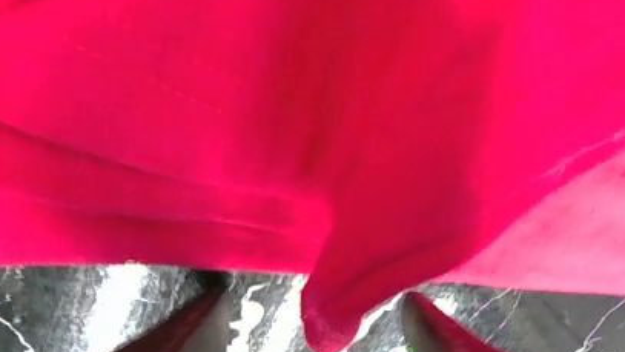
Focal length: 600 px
Distance between end-effector fingertips and the magenta t-shirt seen at <289, 56>?
(1) 6.9 cm
(2) 2.3 cm
(3) 3.9 cm
-> 1
